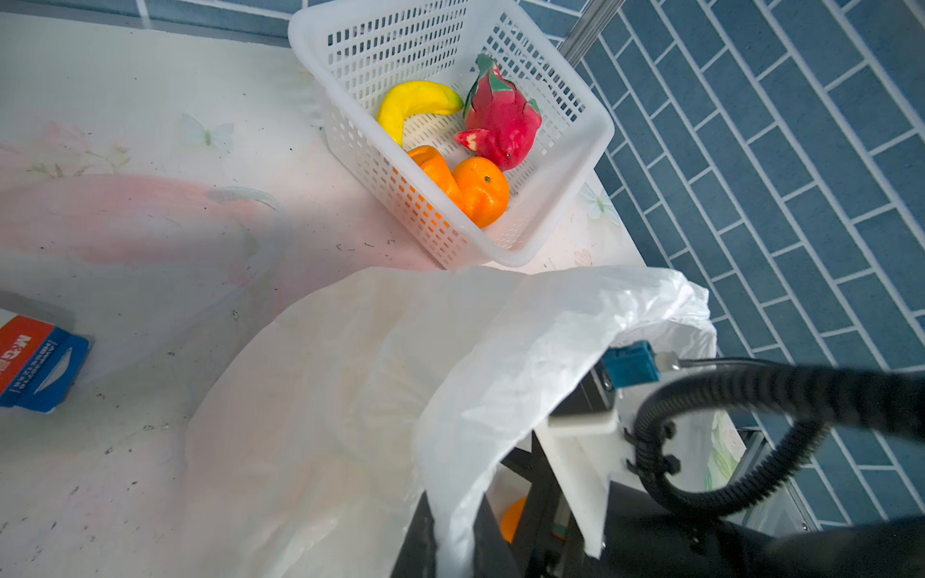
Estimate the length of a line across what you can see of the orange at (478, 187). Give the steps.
Actual size ≈ 7.0 cm
Opposite edges: (457, 166), (503, 212)
Apparent size = √((503 − 457)² + (212 − 166)²) = 65 px
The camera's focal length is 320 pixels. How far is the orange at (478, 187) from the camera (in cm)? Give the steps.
Distance = focal length × actual size / apparent size = 320 × 7.0 / 65 = 34.5 cm
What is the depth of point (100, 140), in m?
0.262
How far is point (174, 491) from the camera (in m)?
0.214
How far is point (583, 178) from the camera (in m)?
0.363
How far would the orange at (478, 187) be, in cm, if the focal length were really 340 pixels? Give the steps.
Distance = focal length × actual size / apparent size = 340 × 7.0 / 65 = 36.6 cm
